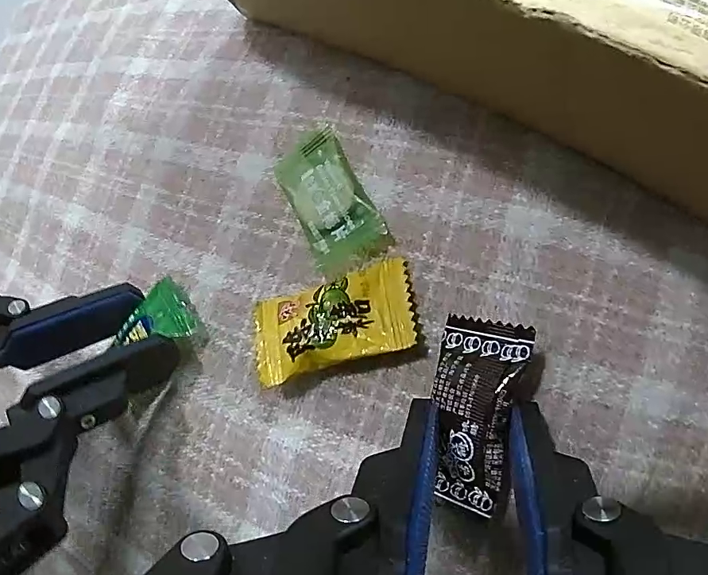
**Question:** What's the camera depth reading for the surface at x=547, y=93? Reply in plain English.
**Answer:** The distance between the camera and the surface at x=547, y=93 comes out to 104 mm.

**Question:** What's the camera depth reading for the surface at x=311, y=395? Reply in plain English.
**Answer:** The distance between the camera and the surface at x=311, y=395 comes out to 142 mm.

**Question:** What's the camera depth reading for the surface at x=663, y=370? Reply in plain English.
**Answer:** The distance between the camera and the surface at x=663, y=370 comes out to 109 mm.

